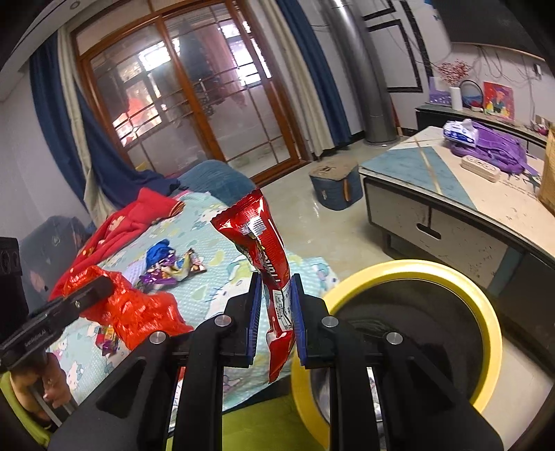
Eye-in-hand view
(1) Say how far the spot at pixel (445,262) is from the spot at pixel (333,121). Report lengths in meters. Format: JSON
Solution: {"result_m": 1.8}
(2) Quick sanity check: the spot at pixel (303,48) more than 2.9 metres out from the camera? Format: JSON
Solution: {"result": false}
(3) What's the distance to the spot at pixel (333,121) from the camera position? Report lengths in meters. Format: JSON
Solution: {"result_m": 1.9}
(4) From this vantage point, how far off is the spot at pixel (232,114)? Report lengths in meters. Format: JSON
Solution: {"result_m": 1.8}
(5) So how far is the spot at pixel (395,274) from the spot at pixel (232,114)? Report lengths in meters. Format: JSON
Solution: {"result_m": 2.0}
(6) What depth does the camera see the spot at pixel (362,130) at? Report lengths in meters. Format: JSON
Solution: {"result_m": 2.2}
